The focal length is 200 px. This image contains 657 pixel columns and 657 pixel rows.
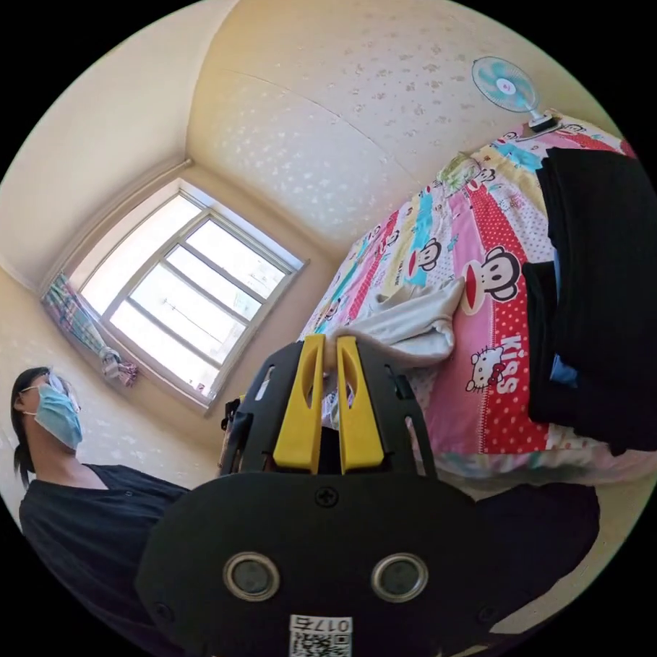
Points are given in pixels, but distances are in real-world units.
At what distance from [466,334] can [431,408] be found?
18.2cm

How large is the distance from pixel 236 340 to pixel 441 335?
2017 mm

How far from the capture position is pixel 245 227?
87.94 inches

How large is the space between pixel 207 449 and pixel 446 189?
2.680 m

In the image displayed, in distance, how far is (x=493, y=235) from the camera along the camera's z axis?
469 mm

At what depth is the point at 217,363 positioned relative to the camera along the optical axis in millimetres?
1851

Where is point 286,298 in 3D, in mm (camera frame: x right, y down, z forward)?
(-454, -331, 2166)

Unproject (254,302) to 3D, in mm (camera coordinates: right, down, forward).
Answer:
(-847, -302, 2222)

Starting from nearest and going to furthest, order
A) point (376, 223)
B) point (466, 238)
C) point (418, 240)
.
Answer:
point (466, 238) < point (418, 240) < point (376, 223)

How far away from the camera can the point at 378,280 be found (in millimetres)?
1002

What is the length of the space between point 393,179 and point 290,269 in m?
1.574

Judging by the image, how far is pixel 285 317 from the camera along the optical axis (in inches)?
82.72

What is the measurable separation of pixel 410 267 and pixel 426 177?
1094 mm

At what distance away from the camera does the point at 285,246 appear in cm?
229.4

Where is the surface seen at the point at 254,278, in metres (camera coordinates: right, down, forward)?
(-0.883, -0.604, 2.316)

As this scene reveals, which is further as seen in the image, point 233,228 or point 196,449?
point 233,228

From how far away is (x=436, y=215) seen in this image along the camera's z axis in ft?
3.000

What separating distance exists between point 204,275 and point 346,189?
1756mm

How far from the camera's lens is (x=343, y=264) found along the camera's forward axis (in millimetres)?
1933

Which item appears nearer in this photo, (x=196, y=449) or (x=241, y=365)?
(x=196, y=449)

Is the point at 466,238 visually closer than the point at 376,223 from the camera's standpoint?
Yes

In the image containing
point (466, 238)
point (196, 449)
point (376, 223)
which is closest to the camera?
point (466, 238)

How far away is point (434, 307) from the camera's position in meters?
0.498
